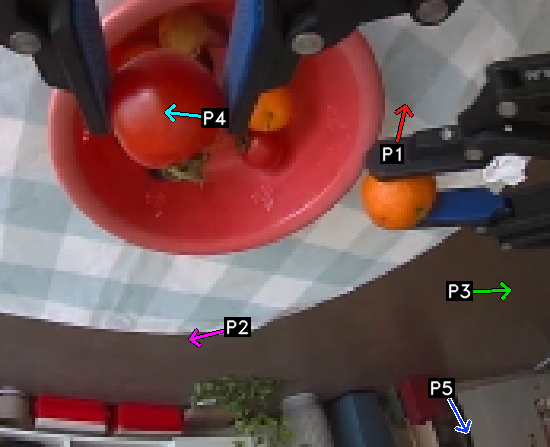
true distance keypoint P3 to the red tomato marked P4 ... 239.0 cm
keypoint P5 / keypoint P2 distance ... 261.9 cm
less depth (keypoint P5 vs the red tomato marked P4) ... the red tomato marked P4
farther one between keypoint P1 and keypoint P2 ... keypoint P2
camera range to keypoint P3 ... 205.3 cm
